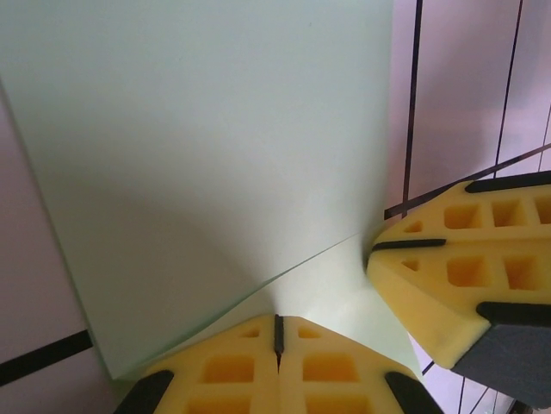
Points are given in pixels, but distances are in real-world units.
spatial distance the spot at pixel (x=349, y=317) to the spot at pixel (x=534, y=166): 21.9 centimetres
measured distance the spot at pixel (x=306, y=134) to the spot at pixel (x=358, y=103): 2.3 centimetres
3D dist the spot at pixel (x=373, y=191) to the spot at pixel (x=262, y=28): 6.4 centimetres
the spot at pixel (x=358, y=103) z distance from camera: 10.0 centimetres
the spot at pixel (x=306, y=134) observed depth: 8.9 centimetres
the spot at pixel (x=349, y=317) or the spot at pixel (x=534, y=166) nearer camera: The spot at pixel (x=349, y=317)
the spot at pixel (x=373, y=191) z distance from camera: 11.4 centimetres
